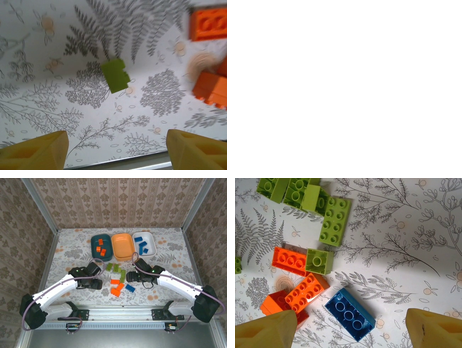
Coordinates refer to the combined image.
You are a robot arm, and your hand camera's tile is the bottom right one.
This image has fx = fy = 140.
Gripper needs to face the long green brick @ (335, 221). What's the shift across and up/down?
Left 2.0 centimetres, up 4.3 centimetres

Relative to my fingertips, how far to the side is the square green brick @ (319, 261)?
Left 4.2 centimetres

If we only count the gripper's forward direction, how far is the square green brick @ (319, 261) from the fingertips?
10.6 centimetres

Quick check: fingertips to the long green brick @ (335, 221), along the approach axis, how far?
12.6 centimetres

